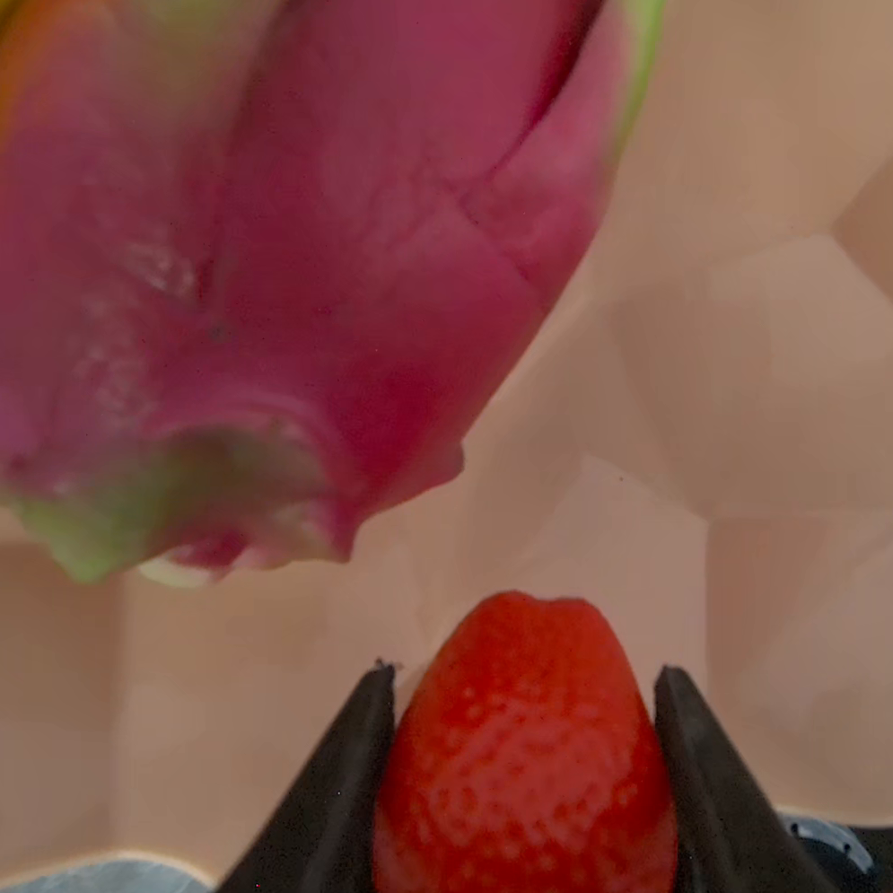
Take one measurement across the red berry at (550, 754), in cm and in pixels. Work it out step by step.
Real size ≈ 3.5 cm
Edge pixels: (389, 754), (660, 754)
Apparent size = 660 - 389 = 271 px
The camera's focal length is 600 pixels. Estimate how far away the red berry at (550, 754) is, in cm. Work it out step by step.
Distance from the camera = focal length * real size / apparent size = 600 * 3.5 / 271 = 7.7 cm
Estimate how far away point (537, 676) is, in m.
0.080
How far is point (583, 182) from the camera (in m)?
0.077
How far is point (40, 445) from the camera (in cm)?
6.5
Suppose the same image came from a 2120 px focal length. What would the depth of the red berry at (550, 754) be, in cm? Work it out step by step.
Distance from the camera = focal length * real size / apparent size = 2120 * 3.5 / 271 = 27.4 cm
